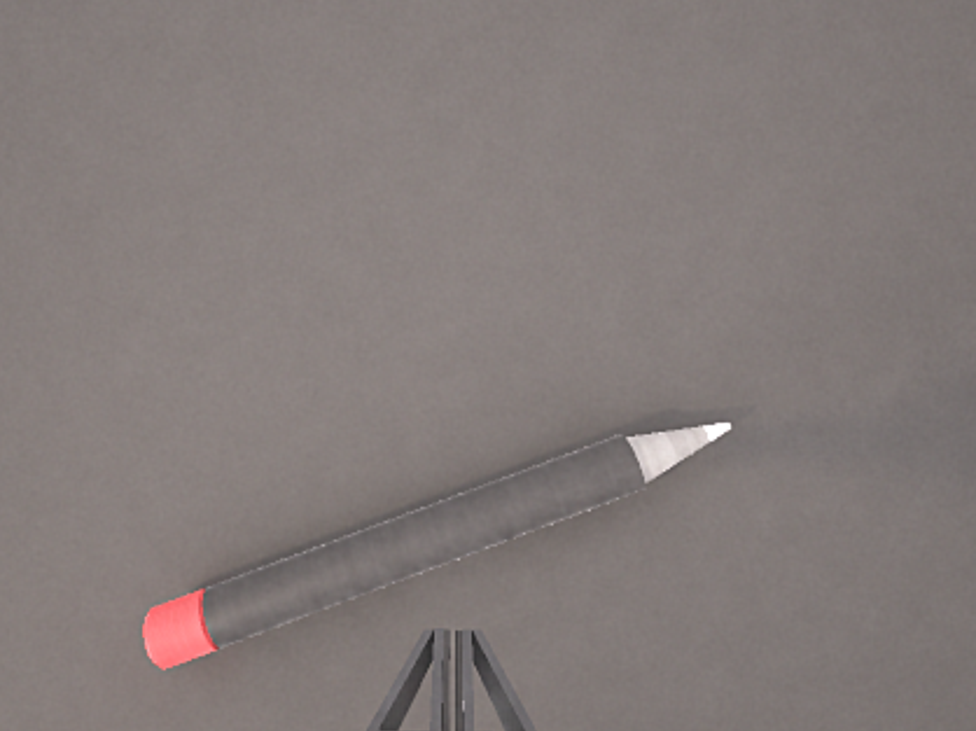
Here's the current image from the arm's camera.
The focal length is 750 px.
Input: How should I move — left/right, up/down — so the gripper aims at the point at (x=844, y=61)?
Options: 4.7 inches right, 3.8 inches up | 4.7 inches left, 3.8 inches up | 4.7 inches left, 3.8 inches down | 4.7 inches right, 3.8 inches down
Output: 4.7 inches right, 3.8 inches up
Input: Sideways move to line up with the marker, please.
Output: 0.4 inches left.
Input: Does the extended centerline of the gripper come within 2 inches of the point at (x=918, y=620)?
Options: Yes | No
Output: No
